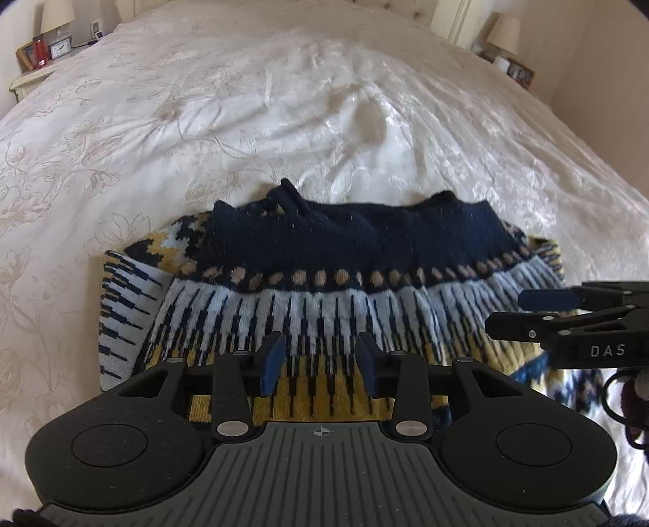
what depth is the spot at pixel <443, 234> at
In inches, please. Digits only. 10.7
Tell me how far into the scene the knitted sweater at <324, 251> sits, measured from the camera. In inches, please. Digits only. 9.3
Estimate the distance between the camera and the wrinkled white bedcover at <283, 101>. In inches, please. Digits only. 15.4
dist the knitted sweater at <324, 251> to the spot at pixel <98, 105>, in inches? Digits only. 17.5
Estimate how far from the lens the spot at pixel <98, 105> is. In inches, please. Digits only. 12.8
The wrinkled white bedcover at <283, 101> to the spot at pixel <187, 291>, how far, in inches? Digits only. 13.2
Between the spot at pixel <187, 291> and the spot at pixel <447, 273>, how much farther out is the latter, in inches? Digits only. 2.2
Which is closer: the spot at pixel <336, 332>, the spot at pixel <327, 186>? spot at pixel <336, 332>
